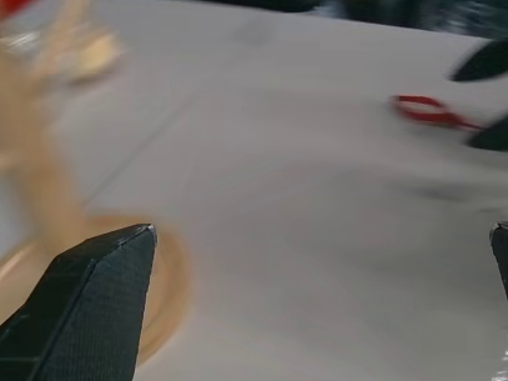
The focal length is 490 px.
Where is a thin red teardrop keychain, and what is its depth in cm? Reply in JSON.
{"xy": [428, 109], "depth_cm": 45.5}
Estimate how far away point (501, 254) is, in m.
0.097
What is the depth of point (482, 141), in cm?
29.5
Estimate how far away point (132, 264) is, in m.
0.089
